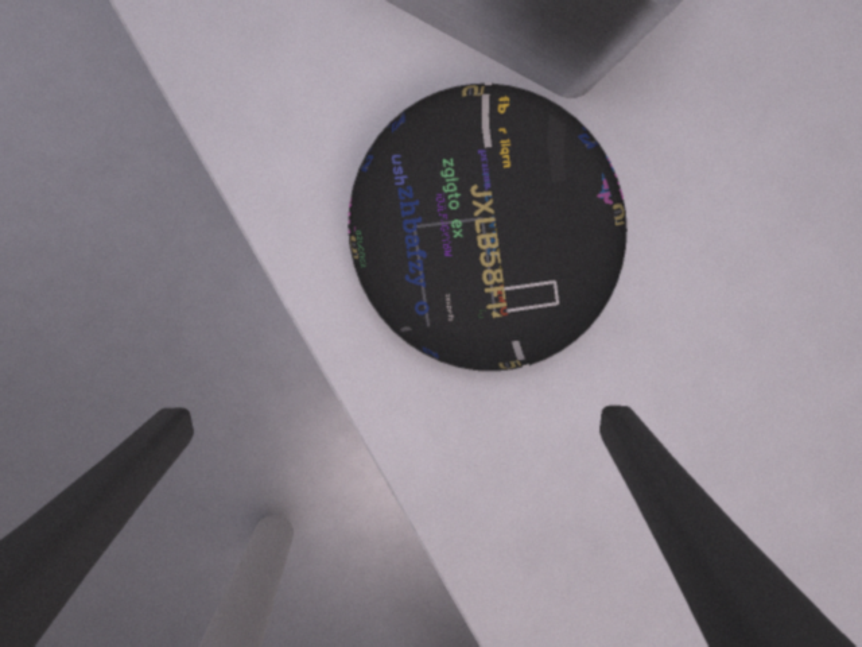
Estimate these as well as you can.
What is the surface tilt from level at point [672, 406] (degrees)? 0 deg
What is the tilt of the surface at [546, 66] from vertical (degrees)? 0 deg
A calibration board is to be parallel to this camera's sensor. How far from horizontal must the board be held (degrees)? 8 deg
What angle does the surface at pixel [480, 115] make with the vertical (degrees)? 62 deg
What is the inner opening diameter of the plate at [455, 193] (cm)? 18.1 cm
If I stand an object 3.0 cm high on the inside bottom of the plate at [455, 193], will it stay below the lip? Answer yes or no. no
